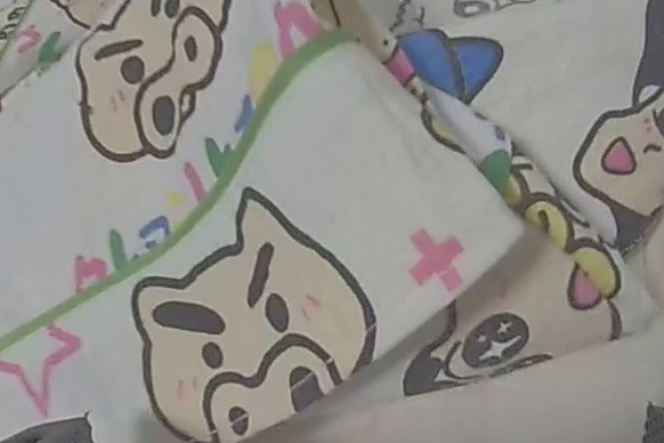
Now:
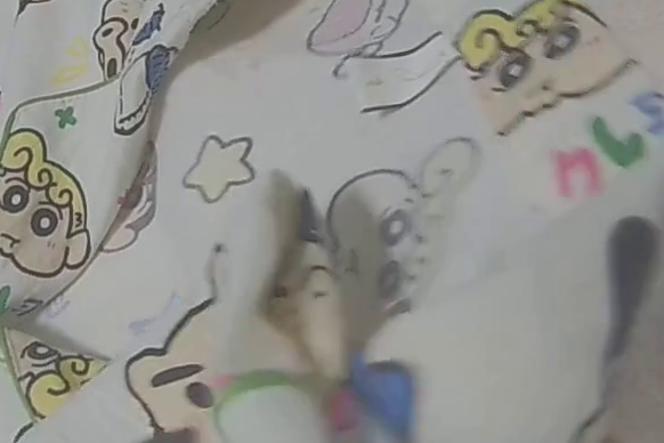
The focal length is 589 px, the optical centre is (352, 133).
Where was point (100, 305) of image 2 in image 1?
hidden
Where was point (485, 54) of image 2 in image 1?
out of view
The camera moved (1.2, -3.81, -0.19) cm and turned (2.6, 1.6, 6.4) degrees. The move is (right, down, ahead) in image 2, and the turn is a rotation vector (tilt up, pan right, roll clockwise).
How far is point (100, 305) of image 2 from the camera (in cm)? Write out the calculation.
In image 1: hidden, so can't triangulate
Estimated depth ~ 16.7 cm
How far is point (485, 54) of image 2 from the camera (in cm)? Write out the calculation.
In image 1: out of view, so can't triangulate
Estimated depth ~ 14.8 cm
